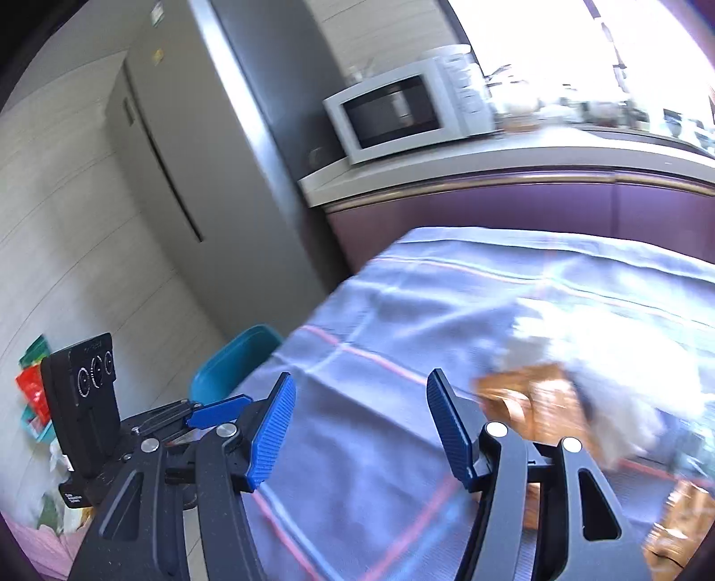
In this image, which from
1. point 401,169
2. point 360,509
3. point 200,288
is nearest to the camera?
point 360,509

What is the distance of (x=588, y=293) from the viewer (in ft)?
0.652

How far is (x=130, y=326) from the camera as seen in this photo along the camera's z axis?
100.7cm

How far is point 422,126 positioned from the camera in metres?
0.619

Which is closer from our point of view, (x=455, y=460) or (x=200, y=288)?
(x=455, y=460)

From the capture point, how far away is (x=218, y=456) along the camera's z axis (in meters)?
0.062

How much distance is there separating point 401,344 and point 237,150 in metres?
0.649

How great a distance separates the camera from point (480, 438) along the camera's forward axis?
0.073 metres

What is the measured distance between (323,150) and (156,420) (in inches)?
33.43

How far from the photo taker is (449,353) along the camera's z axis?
223 mm

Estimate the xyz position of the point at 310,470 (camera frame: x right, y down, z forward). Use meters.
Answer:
(-0.037, 0.122, 0.181)

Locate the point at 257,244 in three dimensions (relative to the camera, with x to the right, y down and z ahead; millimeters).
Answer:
(-312, -198, 782)

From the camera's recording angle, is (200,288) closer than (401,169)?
No

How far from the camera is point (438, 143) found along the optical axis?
2.085 ft

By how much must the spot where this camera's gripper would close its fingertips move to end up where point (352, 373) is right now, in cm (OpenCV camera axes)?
(-0.8, 2.1, 11.4)

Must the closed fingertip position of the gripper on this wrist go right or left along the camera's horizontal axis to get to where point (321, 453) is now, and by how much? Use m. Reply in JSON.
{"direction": "left", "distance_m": 0.031}

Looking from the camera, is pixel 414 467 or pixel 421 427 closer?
pixel 414 467

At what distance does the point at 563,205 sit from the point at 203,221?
1.064m

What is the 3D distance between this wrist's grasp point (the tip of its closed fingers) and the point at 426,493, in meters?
0.089

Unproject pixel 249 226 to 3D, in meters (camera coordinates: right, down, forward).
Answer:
(-0.327, -0.246, 0.745)

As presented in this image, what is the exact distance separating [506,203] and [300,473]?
1.908ft

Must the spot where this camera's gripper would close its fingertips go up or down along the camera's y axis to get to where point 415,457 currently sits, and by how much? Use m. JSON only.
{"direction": "down", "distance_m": 0.063}

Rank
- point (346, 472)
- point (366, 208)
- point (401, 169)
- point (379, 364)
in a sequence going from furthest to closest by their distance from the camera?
point (366, 208)
point (401, 169)
point (379, 364)
point (346, 472)

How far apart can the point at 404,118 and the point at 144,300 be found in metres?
1.379

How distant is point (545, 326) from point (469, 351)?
69mm

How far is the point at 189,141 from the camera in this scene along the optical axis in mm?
598

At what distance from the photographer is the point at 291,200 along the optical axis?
2.208ft
